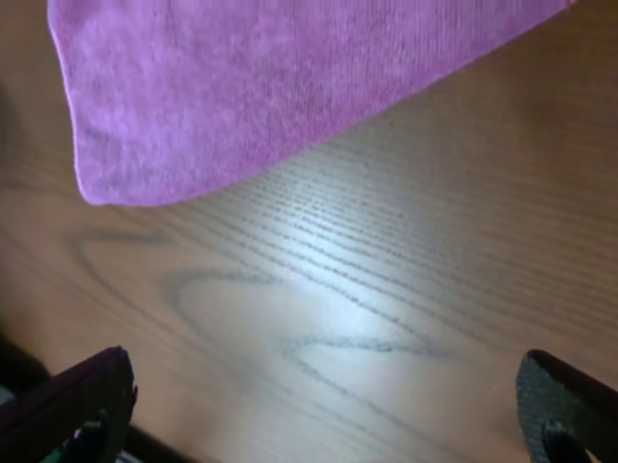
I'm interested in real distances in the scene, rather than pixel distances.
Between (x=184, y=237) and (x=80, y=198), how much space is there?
95mm

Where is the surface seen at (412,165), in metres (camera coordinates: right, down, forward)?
(0.050, -0.032, 0.201)

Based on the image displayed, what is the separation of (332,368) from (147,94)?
0.661 feet

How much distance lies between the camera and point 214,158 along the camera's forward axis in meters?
0.24

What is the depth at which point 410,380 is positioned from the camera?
240 mm

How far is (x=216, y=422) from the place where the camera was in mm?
324

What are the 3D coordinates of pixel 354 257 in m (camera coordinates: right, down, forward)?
(0.025, 0.015, 0.230)

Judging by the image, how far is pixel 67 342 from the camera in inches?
14.79

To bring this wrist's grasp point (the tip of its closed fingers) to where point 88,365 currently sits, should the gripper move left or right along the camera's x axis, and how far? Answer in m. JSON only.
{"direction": "left", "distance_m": 0.045}

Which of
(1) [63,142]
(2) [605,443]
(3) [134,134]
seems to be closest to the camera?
(2) [605,443]

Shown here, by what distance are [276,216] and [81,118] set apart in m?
0.15

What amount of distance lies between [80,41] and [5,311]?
0.930ft

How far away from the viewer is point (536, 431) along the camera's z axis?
85 millimetres

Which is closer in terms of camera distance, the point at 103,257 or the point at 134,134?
the point at 134,134

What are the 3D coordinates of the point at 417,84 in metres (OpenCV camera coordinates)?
(0.048, -0.064, 0.180)

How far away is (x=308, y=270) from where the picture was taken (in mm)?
245

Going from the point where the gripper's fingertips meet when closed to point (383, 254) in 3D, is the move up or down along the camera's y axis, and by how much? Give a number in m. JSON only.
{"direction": "up", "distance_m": 0.022}

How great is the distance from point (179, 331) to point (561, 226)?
0.835 feet

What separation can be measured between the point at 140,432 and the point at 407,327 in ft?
0.91

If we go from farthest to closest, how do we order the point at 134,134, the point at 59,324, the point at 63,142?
the point at 59,324 > the point at 63,142 > the point at 134,134

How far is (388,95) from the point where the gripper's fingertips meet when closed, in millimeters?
136

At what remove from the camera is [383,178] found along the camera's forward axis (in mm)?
210

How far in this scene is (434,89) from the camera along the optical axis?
0.19 metres

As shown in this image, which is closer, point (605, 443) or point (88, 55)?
point (605, 443)

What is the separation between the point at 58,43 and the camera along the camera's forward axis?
263 millimetres

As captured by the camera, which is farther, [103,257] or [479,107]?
[103,257]

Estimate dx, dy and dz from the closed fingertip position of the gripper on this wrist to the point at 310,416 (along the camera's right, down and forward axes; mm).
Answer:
(-1, 90, 186)
